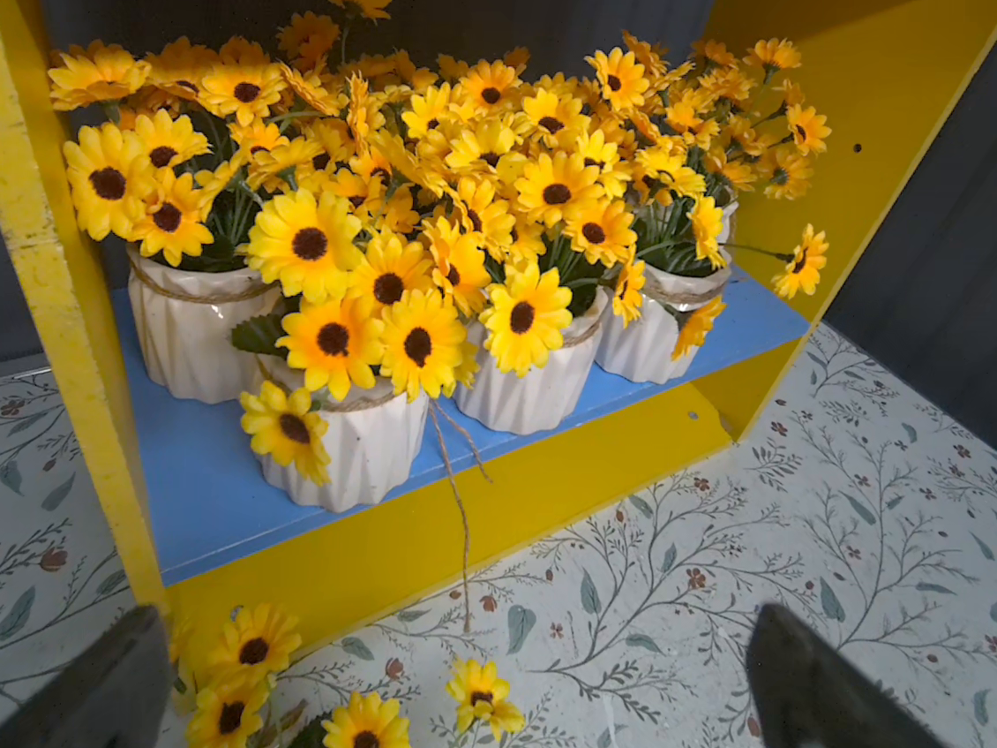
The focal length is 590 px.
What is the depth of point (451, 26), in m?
0.570
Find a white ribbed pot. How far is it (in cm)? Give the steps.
Pixel: (634, 351)
Edge pixels: (631, 380), (676, 275)
Apparent size = sqrt((676 - 631)^2 + (380 - 275)^2) = 114 px
Actual size: about 7.5 cm
Distance = focal length * actual size / apparent size = 590 * 7.5 / 114 = 38.8 cm
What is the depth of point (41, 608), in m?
0.372
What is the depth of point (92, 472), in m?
0.209
